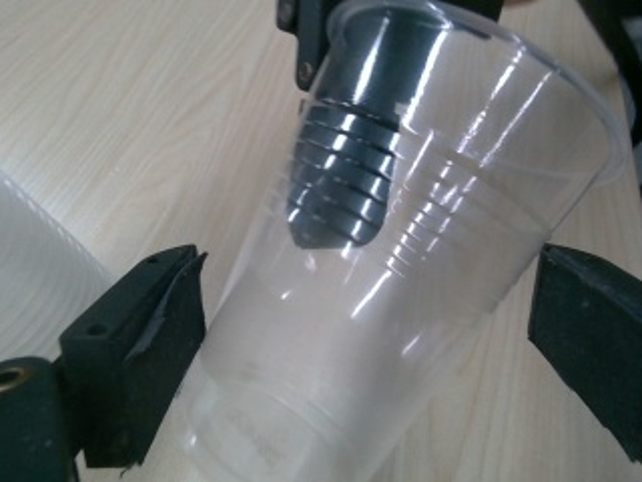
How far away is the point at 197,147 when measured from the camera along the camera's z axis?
0.875 ft

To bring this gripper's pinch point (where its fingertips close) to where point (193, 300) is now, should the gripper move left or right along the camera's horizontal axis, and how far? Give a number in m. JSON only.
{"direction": "left", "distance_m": 0.036}

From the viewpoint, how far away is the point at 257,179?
0.795 feet

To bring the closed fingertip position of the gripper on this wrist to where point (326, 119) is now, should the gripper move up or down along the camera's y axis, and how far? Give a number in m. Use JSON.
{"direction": "up", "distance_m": 0.034}

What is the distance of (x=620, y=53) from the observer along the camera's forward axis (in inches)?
8.69

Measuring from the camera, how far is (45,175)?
27.4cm

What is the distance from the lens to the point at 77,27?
39.4 cm

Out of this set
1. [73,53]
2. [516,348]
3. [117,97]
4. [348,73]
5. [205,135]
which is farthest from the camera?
[73,53]

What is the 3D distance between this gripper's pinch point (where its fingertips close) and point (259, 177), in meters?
0.143

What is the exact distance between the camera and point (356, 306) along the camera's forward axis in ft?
0.300

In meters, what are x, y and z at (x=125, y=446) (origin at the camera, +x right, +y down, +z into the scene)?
(-0.031, 0.032, 0.068)

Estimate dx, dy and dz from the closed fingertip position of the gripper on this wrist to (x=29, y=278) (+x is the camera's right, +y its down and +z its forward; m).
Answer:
(-0.101, 0.004, 0.022)

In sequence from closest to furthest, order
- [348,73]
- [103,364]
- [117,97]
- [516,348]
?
[103,364], [348,73], [516,348], [117,97]

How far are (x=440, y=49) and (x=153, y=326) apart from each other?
0.240ft

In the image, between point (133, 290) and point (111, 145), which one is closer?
point (133, 290)

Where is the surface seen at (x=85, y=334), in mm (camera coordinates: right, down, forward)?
(-35, 14, 64)

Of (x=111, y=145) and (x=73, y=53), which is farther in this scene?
(x=73, y=53)

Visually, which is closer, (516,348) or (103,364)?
(103,364)

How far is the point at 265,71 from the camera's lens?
304 millimetres

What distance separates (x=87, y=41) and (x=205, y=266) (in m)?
0.286

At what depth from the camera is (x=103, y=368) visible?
0.210ft

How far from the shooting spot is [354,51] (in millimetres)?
93

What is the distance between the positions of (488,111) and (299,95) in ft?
0.707

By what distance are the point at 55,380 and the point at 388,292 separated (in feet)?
0.196

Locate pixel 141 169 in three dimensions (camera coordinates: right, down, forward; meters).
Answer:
(-0.108, -0.043, 0.263)

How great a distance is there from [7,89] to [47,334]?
300 millimetres

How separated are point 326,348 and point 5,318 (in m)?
0.102
